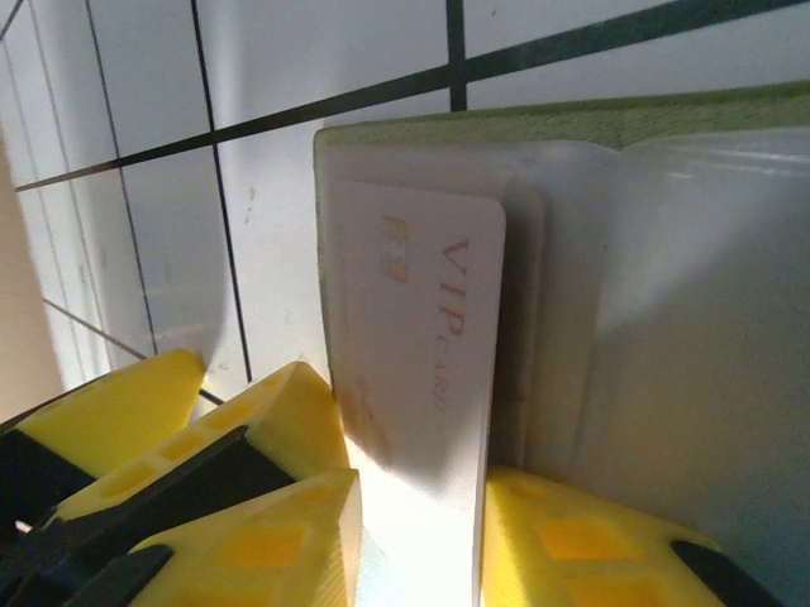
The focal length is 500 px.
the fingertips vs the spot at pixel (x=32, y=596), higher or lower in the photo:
higher
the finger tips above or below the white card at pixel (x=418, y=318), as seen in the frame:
below
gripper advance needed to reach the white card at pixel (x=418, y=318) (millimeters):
15
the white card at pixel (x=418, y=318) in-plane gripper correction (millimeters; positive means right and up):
[+0, +29]
